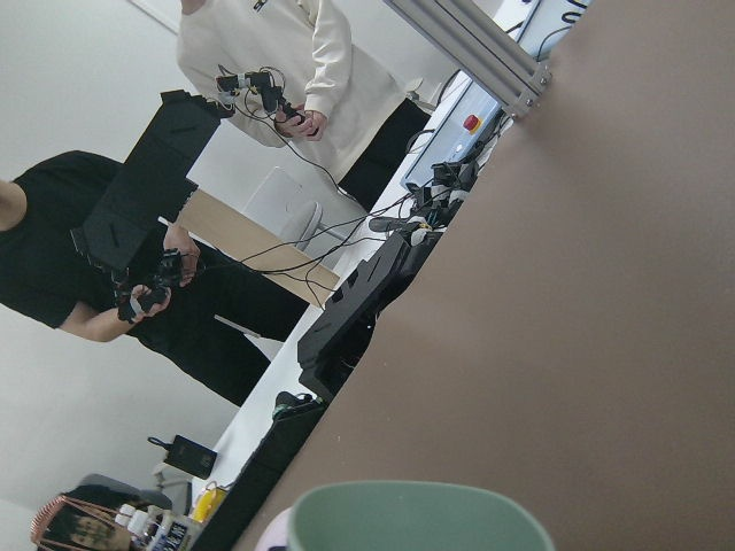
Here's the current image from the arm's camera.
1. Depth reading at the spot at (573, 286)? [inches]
Relative to the camera, the spot at (573, 286) sits at a depth of 17.9 inches.
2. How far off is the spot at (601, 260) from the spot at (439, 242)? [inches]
Measured point to point, the spot at (439, 242) and the spot at (601, 260) are 11.2 inches apart.
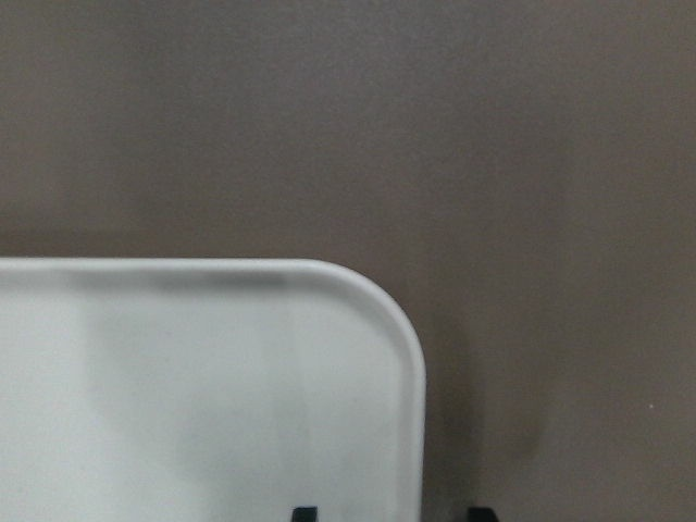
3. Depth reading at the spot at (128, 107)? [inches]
Relative to the camera, the spot at (128, 107) sits at a depth of 5.5 inches.
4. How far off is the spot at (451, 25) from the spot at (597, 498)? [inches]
Measured point to point, the spot at (597, 498) and the spot at (451, 25) are 5.9 inches apart.
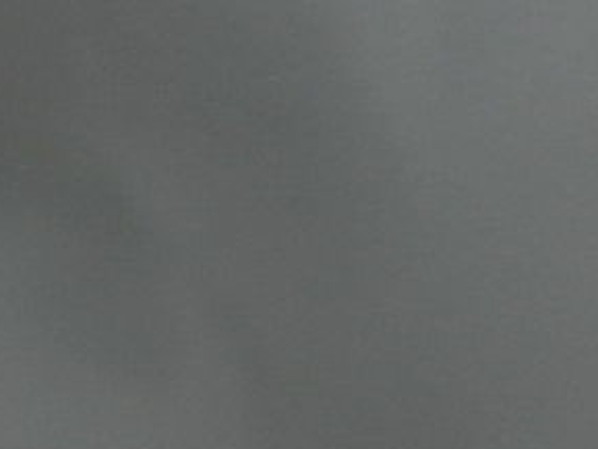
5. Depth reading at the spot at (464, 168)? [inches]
Relative to the camera, the spot at (464, 168) sits at a depth of 10.4 inches.
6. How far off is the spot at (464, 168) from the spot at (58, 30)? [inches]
Measured point to point, the spot at (58, 30) and the spot at (464, 168) are 4.8 inches apart.
